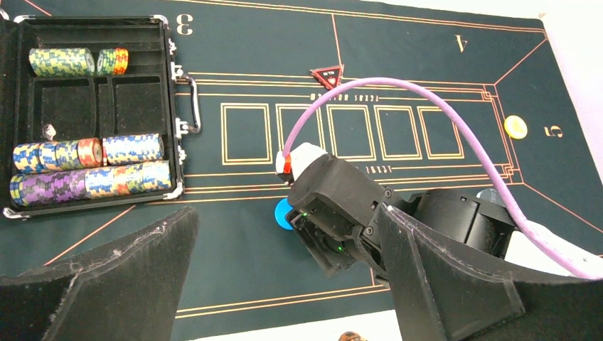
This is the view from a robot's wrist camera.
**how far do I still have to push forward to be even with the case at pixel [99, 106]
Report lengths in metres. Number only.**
0.293

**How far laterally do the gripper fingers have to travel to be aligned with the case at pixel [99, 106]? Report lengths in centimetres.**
29.9 left

